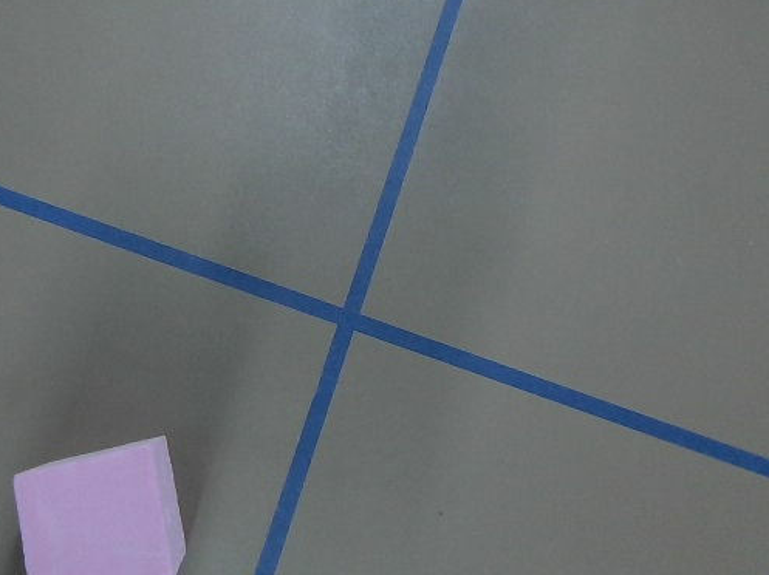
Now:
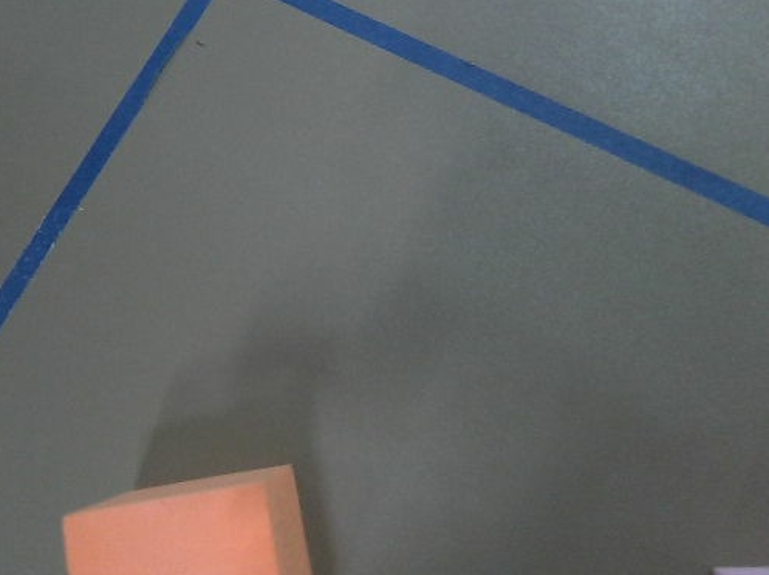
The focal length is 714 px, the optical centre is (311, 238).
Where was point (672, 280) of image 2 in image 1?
[21, 280]
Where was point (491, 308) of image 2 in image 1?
out of view
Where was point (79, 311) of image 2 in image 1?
out of view
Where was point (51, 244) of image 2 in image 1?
out of view
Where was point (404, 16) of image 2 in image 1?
out of view
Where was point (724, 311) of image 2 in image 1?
[55, 295]
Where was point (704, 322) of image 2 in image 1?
[42, 304]
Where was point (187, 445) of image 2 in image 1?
out of view
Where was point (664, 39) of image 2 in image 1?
[14, 115]
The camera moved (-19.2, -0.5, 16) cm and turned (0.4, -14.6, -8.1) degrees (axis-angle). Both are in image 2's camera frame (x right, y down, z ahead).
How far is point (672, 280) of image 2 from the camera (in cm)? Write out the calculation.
Match in image 1: (21, 280)
Lens distortion: small
Without the rotation = (21, 280) rotated by (-0.4, 14.6, 8.1) degrees = (213, 256)
Shift in x = 213 - 672 = -459 px
Pixels from centre = 213 - 311 = -98 px
Depth = (focal length × move right - pixels from centre × move ahead) / shift = (714 × (-19.2) - (-98) × 16) / (-459) = (-13708.8 - (-1568)) / (-459) = -12140.8 / (-459) = 26.5 cm
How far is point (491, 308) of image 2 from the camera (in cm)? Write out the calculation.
Match in image 1: out of view, so can't triangulate
Depth ≈ 27.0 cm
